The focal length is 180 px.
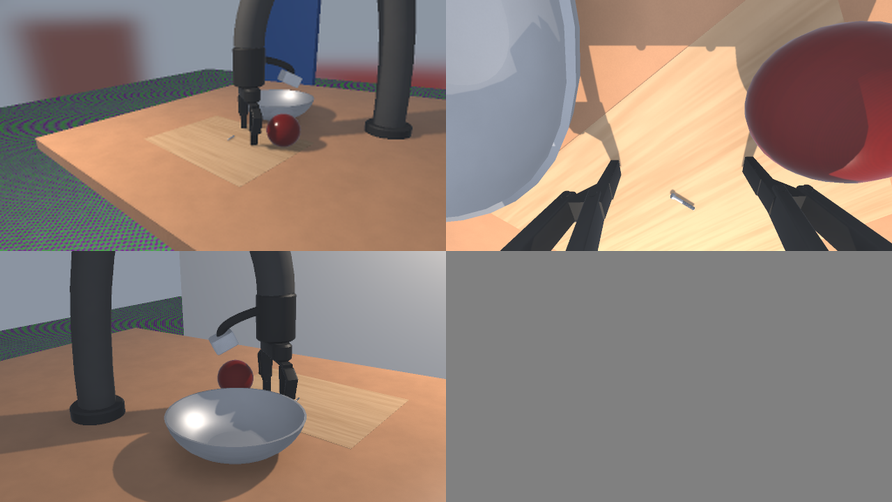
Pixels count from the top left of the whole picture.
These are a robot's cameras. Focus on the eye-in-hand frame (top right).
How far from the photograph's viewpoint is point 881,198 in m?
0.152

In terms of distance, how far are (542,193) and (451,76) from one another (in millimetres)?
101

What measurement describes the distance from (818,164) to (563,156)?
151 mm

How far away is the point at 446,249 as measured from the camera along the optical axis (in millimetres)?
188

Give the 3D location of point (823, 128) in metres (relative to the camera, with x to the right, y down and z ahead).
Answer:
(0.050, 0.001, 0.057)

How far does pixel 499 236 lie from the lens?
0.177m

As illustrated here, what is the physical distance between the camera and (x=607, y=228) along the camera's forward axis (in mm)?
171

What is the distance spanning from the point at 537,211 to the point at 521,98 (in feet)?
0.374

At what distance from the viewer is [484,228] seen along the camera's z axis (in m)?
0.172

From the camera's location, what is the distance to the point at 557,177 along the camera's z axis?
143 mm

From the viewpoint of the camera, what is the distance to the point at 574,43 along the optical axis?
0.052m

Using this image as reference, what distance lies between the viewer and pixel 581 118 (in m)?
0.120

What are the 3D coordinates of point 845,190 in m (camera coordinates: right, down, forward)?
(0.148, 0.055, 0.148)
